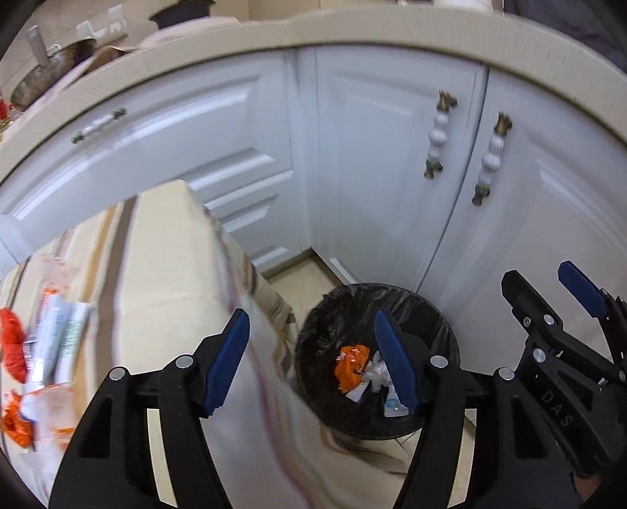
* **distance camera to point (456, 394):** 2.3 inches
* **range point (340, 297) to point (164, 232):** 12.4 inches
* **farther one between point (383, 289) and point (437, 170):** Point (383, 289)
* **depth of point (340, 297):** 17.3 inches
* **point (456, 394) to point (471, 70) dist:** 12.0 inches
